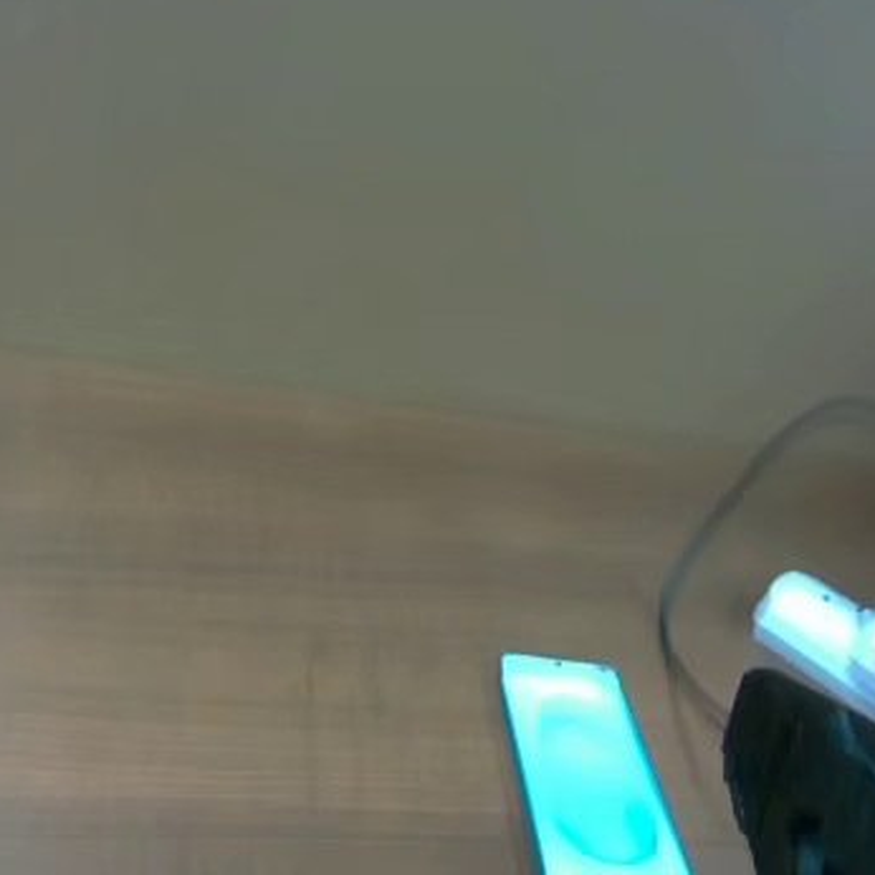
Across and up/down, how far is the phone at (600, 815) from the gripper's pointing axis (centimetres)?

12 cm to the right and 25 cm down

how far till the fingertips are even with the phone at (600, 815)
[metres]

0.19 m

